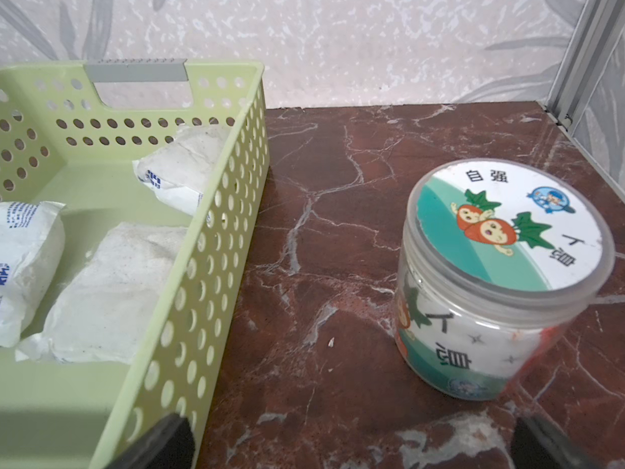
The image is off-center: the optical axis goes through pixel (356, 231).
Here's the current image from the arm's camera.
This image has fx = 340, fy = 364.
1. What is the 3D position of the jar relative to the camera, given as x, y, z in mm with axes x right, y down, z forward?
63, 4, 137
